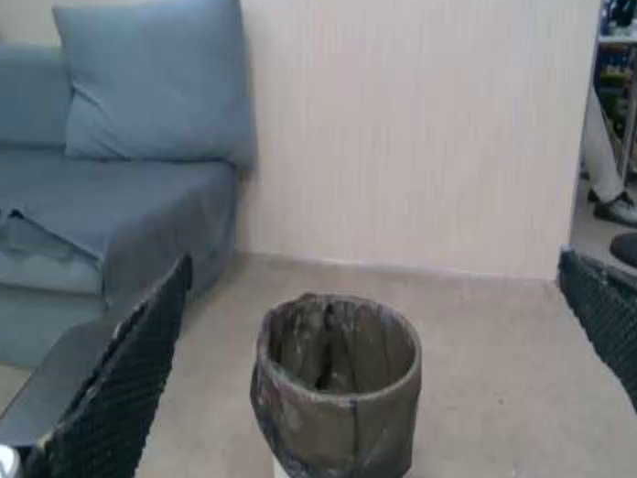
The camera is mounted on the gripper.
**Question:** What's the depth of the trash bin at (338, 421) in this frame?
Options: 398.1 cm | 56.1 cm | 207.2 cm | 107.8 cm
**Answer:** 56.1 cm

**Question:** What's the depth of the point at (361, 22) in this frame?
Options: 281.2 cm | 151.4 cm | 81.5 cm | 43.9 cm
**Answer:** 151.4 cm

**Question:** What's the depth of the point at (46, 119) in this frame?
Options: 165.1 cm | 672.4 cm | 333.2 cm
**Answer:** 165.1 cm

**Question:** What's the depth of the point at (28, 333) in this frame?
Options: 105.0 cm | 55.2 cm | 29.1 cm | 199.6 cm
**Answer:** 105.0 cm

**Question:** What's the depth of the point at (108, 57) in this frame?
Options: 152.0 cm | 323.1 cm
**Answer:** 152.0 cm

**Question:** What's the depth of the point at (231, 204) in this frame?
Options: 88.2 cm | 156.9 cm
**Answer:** 156.9 cm

